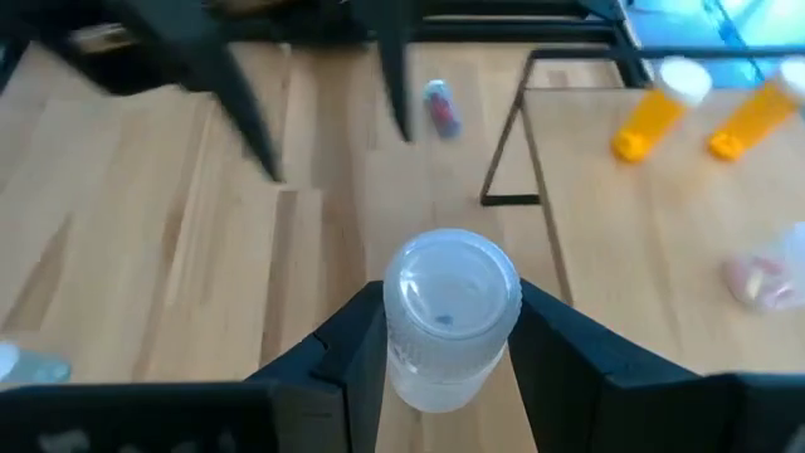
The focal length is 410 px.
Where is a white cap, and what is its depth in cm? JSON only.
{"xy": [683, 81], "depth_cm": 21.2}
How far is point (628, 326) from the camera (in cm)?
21.1
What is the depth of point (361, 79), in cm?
48.2
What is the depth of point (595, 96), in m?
0.29
